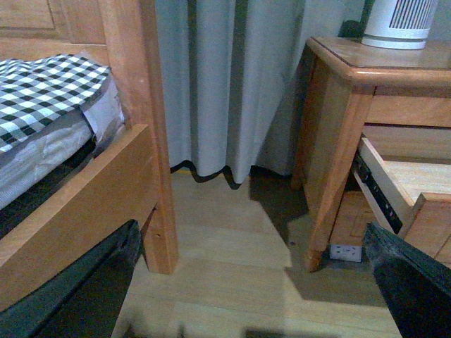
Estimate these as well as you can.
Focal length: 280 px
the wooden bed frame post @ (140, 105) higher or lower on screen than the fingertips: higher
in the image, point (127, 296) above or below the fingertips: below
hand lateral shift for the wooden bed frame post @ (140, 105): 6 inches to the left
